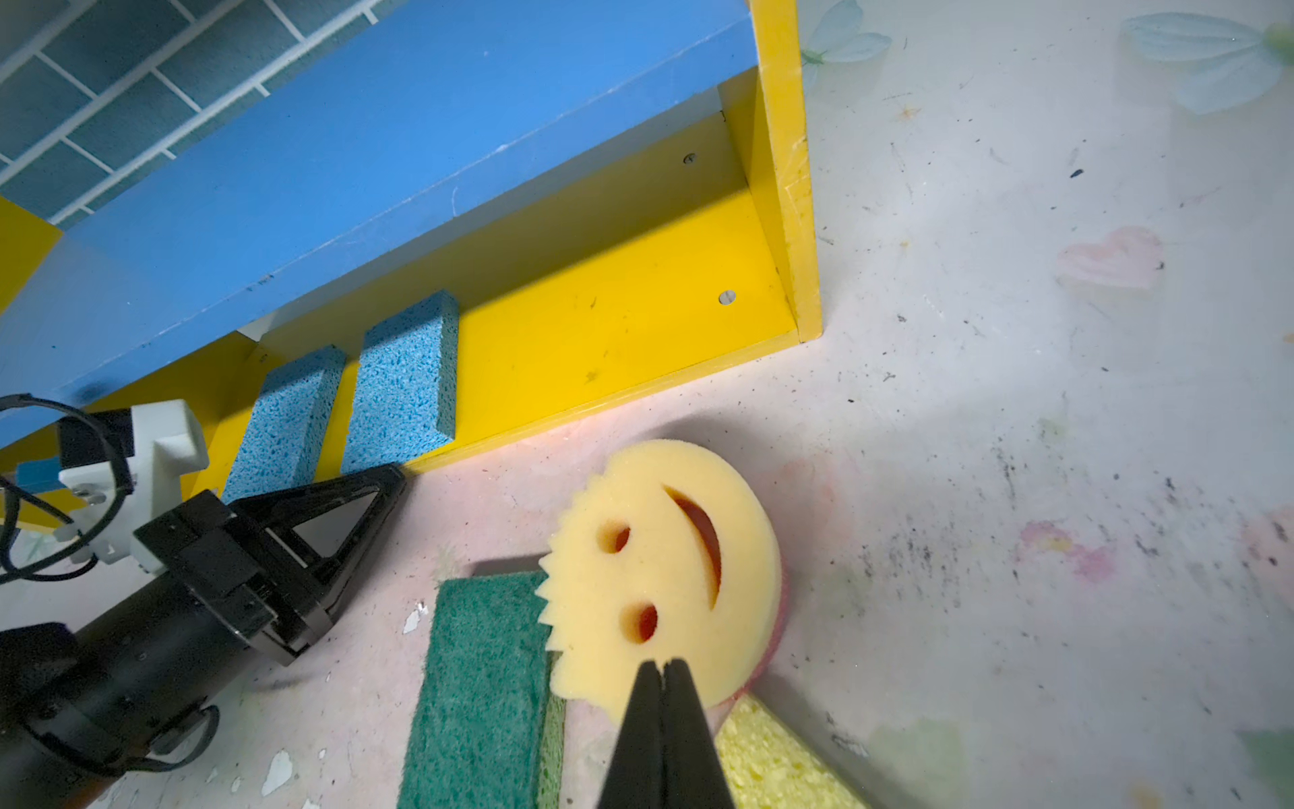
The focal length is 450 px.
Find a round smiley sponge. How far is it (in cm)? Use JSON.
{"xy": [662, 585], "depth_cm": 17.8}
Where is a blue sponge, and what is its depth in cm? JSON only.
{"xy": [406, 385], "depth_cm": 30.5}
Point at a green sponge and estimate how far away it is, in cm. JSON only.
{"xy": [482, 756], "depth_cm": 19.5}
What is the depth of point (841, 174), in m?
0.285
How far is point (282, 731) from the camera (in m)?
0.260
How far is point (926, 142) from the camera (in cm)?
27.3
